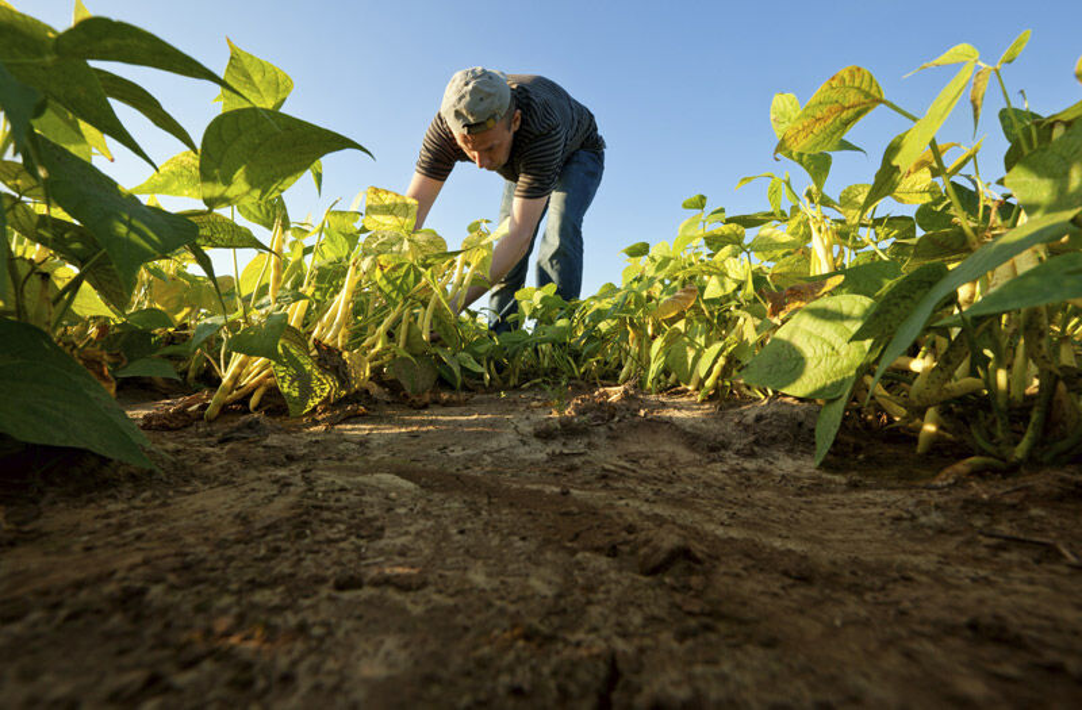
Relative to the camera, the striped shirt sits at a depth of 1.95 m.
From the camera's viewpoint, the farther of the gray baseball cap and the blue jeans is the blue jeans.
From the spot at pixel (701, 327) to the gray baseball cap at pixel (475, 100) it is 0.93 m.
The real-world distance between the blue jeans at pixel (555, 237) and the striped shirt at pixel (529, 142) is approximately 0.37 m.
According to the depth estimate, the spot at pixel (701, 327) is 1.23 m from the camera.
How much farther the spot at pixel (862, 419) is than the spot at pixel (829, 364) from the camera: 0.15 m.
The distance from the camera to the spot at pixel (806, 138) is 0.80 m.
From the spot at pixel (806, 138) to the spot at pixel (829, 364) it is 0.30 m.
